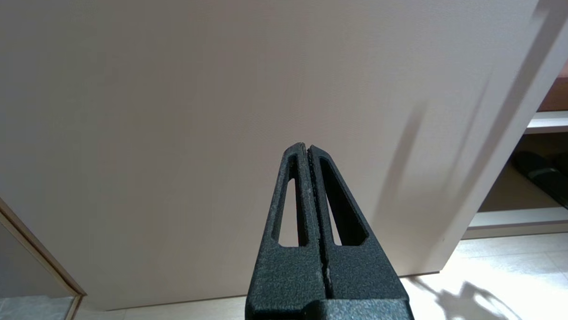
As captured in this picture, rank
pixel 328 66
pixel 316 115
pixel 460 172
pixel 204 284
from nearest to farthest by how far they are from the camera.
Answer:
pixel 328 66, pixel 316 115, pixel 460 172, pixel 204 284

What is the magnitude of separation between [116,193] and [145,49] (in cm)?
27.6

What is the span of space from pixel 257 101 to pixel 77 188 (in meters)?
0.352

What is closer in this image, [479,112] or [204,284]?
[479,112]

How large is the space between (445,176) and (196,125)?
1.621ft

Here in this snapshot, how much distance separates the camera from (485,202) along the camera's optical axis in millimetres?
1004

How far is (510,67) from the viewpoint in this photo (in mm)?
486

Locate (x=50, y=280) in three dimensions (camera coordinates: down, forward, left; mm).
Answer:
(294, 730, 573)

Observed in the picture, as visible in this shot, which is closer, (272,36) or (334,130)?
(272,36)

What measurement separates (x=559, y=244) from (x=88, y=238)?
1.294 metres

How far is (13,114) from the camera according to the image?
0.430 metres

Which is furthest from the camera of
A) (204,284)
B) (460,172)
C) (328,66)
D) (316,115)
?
(204,284)

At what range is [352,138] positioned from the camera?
0.533m

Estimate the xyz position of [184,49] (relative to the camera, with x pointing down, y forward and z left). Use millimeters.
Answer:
(-145, 406, 132)

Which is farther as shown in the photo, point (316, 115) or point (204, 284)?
point (204, 284)

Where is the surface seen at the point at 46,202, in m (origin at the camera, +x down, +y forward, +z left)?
(0.077, 0.537, 0.426)

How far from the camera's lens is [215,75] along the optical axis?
0.433m

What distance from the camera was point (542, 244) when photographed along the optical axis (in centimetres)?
94.4

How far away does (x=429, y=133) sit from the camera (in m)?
0.548

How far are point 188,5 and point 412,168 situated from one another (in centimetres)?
47.5

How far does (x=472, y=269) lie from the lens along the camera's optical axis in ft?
2.921

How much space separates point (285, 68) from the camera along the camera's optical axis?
0.439 meters

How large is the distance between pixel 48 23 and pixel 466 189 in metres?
0.768
